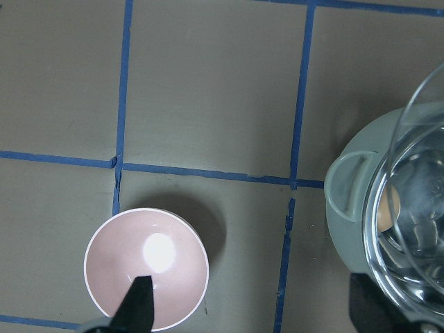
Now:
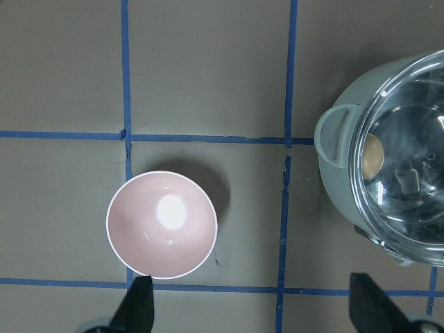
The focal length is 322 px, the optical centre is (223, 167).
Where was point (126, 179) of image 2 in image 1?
[113, 212]
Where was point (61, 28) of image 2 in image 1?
[58, 45]
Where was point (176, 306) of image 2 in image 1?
out of view
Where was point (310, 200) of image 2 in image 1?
[314, 249]
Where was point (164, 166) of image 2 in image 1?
[155, 201]
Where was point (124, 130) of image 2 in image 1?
[115, 158]
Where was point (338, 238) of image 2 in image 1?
[343, 293]
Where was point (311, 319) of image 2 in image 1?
out of view
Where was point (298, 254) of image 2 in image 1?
[298, 308]
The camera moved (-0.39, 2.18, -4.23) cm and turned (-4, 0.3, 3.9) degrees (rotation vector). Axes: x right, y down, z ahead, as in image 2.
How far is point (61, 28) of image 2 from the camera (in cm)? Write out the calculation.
Match in image 1: (58, 45)
Lens distortion: small
Without the rotation = (58, 45) rotated by (4, -0.3, -3.9) degrees = (42, 30)
Parallax in x = 42 - 61 = -19 px
Pixels from centre = 42 - 223 = -181 px
Depth = (focal length * move right - pixels from centre * move ahead) / parallax = (322 * (-0.39) - (-181) * (-4.23)) / (-19) = (-125.58 - 765.63) / (-19) = -891.21 / (-19) = 46.9 cm
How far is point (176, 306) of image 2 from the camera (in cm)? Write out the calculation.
Match in image 1: out of view, so can't triangulate
Depth: about 52.2 cm
